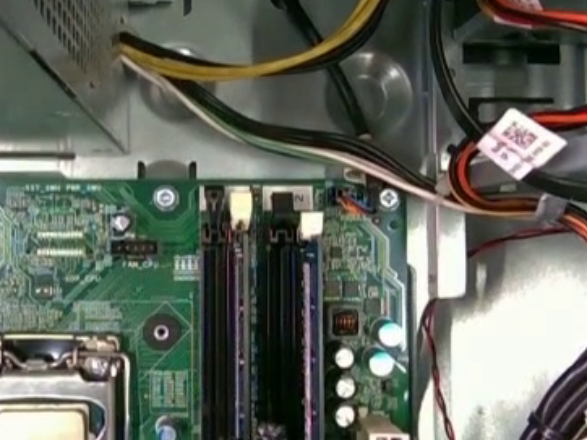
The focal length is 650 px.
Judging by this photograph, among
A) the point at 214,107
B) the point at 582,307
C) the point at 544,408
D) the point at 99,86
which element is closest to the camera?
the point at 99,86

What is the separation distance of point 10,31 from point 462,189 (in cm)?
14.7

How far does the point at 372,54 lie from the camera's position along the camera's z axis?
0.751ft

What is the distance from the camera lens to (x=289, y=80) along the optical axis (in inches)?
8.83

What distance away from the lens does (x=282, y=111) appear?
0.732 ft

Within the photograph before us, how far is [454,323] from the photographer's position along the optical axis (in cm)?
23.5

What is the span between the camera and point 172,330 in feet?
0.67

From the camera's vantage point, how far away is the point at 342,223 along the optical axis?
0.706 feet

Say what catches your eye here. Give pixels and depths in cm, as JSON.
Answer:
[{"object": "ram", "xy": [269, 336], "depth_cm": 20.3}]

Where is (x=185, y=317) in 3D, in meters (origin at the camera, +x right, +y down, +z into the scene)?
(-0.035, 0.032, 0.207)

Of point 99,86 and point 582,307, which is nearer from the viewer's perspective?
point 99,86

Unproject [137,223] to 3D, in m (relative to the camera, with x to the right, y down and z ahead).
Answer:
(-0.051, 0.001, 0.205)

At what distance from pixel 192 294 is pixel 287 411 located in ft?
0.15

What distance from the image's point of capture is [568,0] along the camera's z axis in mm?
189

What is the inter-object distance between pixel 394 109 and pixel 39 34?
0.15m

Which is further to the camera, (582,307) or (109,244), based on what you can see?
(582,307)

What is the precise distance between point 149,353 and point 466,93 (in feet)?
0.45

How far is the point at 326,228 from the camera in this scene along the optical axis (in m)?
0.21
